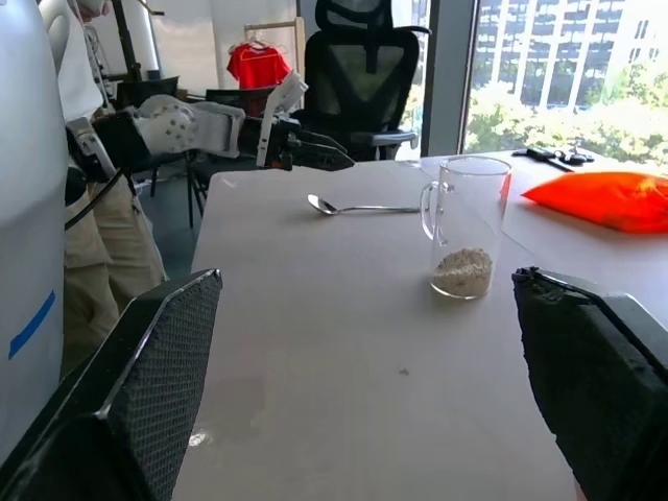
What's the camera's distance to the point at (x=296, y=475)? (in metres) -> Roughly 0.249 metres.
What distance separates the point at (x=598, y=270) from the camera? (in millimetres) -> I'd say 451 millimetres.
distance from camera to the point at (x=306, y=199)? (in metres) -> That's 0.651 metres.
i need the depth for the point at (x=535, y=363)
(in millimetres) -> About 88 millimetres.
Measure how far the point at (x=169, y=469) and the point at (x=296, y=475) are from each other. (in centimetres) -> Looks like 20.6 centimetres.
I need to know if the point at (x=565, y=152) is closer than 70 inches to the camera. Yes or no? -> yes
